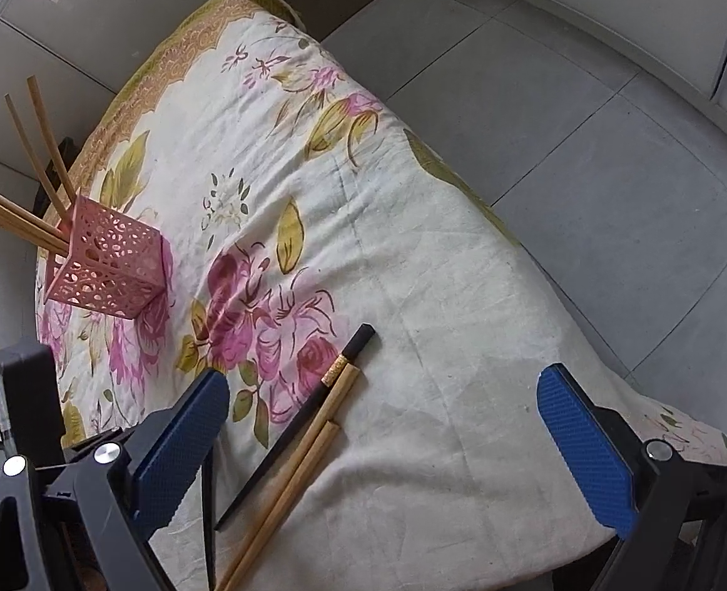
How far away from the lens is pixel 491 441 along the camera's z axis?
0.543ft

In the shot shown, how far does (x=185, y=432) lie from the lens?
90 millimetres

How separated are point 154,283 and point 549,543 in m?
0.342

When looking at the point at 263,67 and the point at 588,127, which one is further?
the point at 588,127

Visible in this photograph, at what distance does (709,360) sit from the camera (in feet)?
1.095

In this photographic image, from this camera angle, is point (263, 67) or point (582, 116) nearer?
point (263, 67)

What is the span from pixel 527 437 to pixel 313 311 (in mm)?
140

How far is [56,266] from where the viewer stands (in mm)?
274

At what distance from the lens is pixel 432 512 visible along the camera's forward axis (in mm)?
172

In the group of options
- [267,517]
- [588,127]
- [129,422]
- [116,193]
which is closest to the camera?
[267,517]

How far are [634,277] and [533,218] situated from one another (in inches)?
6.35

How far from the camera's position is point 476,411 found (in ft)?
0.566

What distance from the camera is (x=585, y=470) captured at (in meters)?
0.079

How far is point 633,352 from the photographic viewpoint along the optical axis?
15.36 inches

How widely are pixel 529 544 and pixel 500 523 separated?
0.019 metres

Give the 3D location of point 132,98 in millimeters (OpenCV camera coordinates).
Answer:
(-375, -303, 477)

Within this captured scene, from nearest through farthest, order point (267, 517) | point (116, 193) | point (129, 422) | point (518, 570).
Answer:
point (518, 570)
point (267, 517)
point (129, 422)
point (116, 193)

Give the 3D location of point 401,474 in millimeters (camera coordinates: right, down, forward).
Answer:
(18, 92, 183)

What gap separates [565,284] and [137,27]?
118.8cm

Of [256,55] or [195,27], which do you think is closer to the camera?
[256,55]

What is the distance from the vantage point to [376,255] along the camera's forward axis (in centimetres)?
21.6

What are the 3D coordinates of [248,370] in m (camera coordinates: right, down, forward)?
(-0.077, 0.051, 0.248)

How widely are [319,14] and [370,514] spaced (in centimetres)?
105.6
